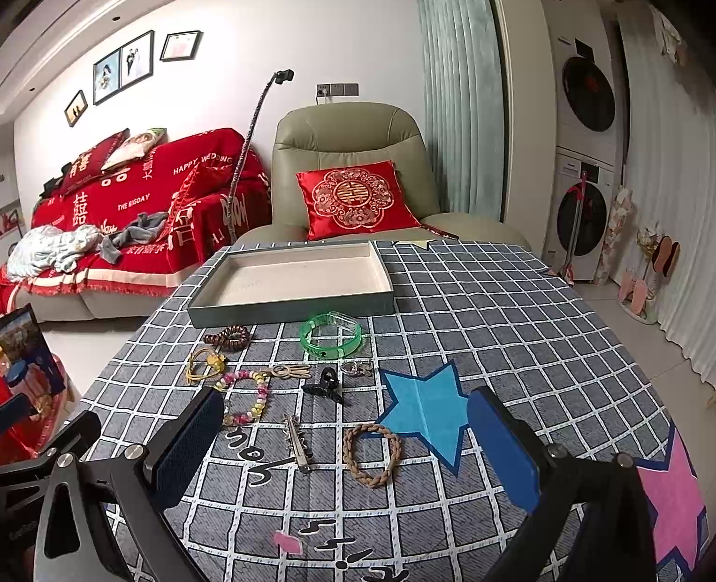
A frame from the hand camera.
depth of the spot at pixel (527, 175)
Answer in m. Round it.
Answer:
It's 1.02 meters away.
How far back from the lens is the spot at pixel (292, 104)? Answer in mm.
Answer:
1513 millimeters or so.
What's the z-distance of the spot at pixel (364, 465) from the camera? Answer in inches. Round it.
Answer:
Estimated at 8 inches.
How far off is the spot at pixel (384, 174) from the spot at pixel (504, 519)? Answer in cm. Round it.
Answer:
Somewhere around 120 centimeters.
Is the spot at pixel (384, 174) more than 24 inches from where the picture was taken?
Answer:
Yes.
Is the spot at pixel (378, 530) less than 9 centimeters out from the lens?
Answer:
No.
